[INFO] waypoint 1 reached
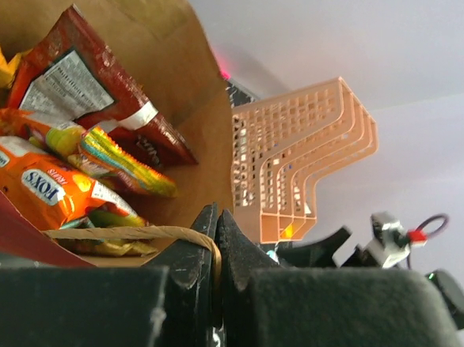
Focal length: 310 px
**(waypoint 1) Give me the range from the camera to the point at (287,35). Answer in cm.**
Around 66 centimetres.

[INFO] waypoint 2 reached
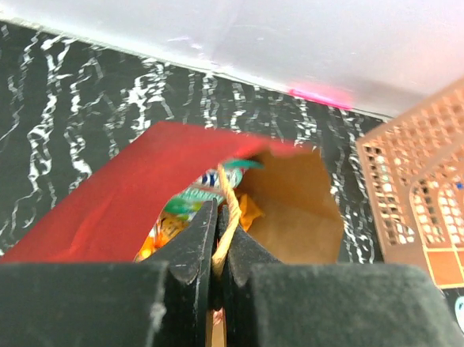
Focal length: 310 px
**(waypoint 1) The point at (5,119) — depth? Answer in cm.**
Estimated at 22 centimetres.

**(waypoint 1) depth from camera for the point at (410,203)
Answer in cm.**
Roughly 88 centimetres.

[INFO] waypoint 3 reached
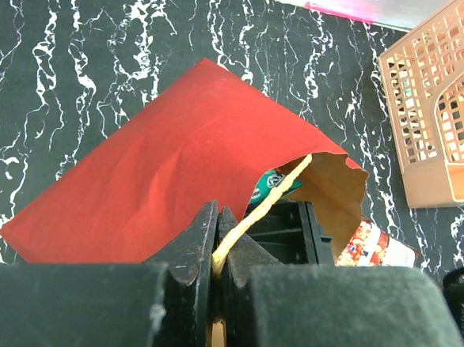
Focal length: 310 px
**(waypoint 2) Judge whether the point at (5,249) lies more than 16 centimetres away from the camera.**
yes

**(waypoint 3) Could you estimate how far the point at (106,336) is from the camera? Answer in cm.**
Close to 3 centimetres.

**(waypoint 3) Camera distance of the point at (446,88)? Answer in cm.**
Looks like 52 centimetres.

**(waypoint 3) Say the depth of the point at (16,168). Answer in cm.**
Looks like 39 centimetres.

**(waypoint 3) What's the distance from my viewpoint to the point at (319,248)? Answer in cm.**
Estimated at 19 centimetres.

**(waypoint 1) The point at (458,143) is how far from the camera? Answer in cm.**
85 centimetres.

